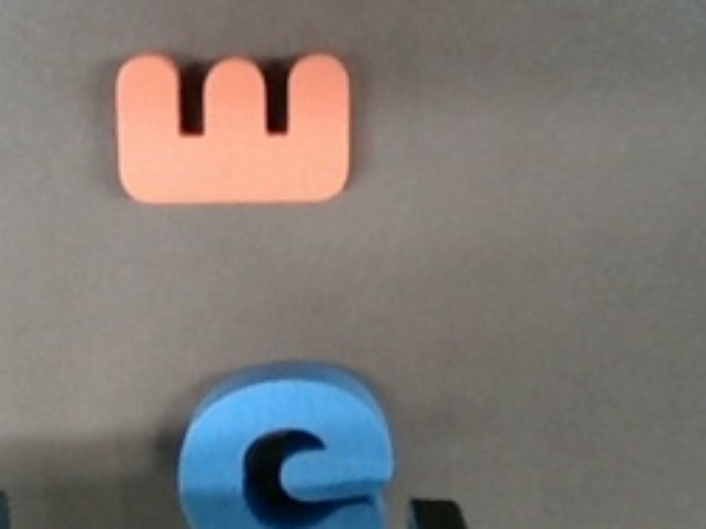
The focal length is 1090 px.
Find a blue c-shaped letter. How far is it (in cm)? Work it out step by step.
Position in the image: (285, 465)
Edges: (181, 469), (392, 469)
Size in pixels = 392 − 181 = 211 px
True size ≈ 3.1 cm
Distance from the camera = focal length × true size ÷ size in pixels = 1090 × 3.1 ÷ 211 = 16.0 cm
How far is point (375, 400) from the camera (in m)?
0.165
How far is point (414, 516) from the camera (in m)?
0.149
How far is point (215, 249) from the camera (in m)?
0.160
